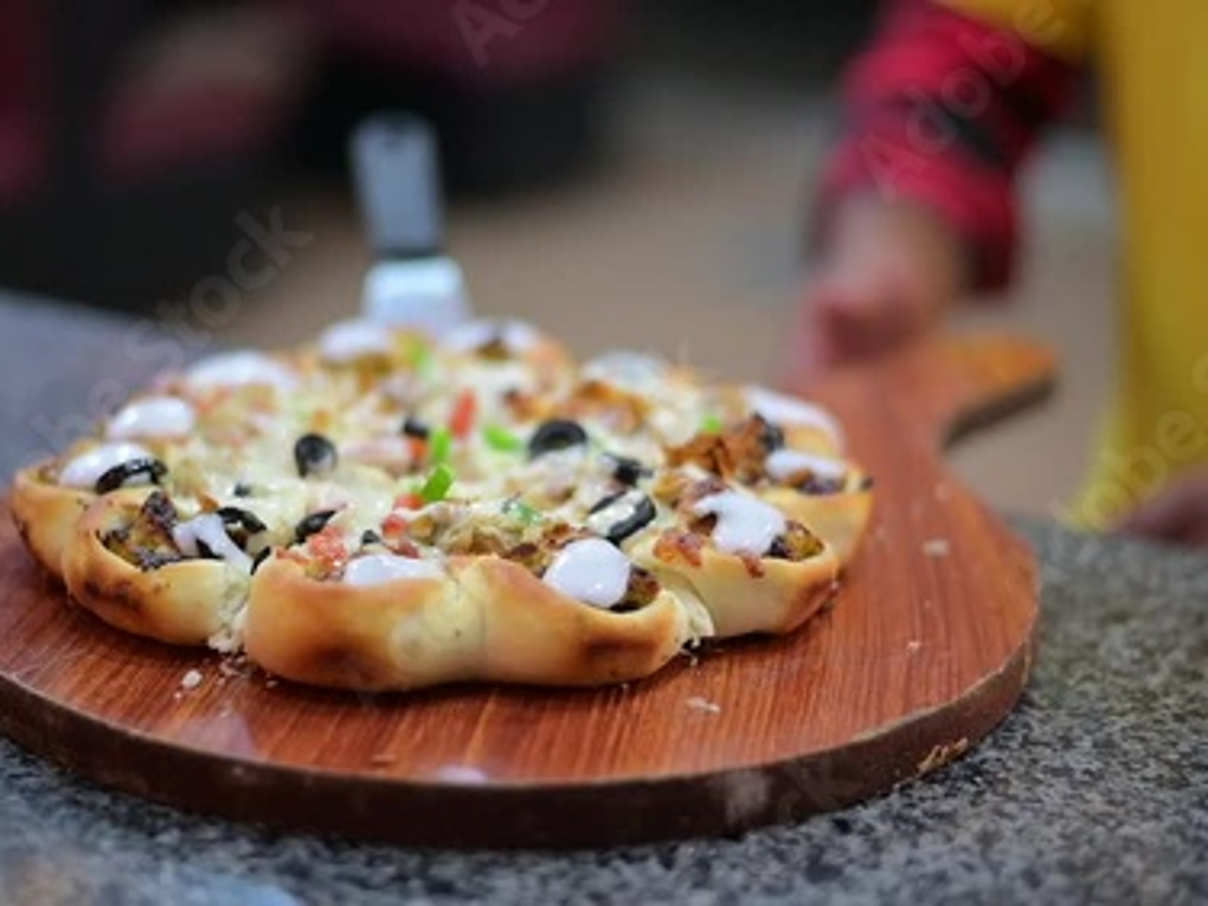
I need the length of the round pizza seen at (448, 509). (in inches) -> The true length of the round pizza seen at (448, 509), not its pixel size, is 9.9 inches.
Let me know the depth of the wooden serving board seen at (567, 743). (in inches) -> The range from the camera to the wooden serving board seen at (567, 743) is 33.8 inches.
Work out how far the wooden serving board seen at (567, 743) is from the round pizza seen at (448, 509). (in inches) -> The straight-line distance between the wooden serving board seen at (567, 743) and the round pizza seen at (448, 509) is 3.8 inches.
